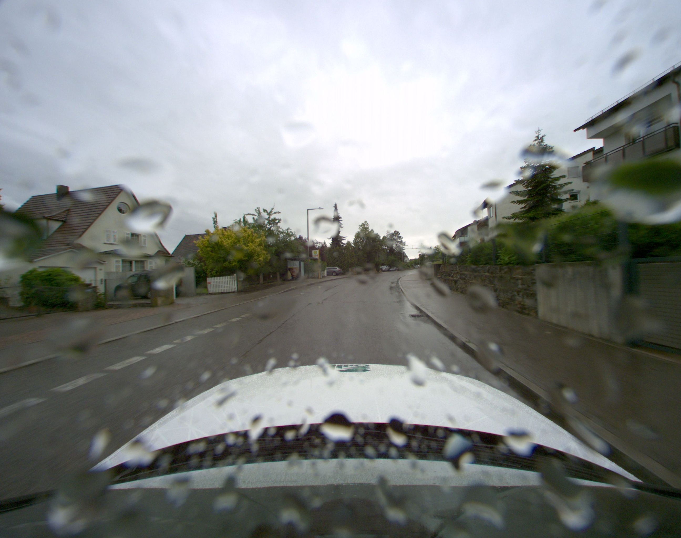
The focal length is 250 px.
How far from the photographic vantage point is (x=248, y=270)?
58.4 feet

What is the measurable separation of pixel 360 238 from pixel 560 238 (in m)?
49.3

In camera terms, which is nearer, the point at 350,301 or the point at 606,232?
the point at 606,232

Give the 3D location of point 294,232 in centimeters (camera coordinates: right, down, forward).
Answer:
(-467, -323, 2363)

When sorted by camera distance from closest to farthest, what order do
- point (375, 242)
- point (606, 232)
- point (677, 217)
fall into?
point (606, 232) → point (677, 217) → point (375, 242)

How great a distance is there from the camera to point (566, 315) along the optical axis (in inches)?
220

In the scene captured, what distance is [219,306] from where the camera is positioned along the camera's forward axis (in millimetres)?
9805

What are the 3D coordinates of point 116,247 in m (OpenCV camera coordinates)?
(-21.61, -1.91, 24.07)

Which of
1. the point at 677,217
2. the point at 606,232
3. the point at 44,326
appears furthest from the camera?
the point at 44,326

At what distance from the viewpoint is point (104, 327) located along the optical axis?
6342mm

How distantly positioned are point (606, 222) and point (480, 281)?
5.81 metres

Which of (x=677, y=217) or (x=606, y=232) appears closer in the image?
(x=606, y=232)

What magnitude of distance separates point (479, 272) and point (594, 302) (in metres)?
5.81

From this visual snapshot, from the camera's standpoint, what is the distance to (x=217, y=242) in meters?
16.2

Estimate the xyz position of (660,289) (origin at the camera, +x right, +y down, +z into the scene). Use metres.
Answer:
(4.79, 0.32, 3.87)

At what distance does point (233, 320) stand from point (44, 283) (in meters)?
11.4

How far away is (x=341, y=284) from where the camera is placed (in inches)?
848

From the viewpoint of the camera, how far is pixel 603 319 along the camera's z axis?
4742mm

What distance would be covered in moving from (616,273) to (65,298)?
18704 millimetres

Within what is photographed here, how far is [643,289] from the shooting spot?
163 inches

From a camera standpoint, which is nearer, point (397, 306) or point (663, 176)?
point (397, 306)

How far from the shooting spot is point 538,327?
575cm

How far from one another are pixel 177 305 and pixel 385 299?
350 inches
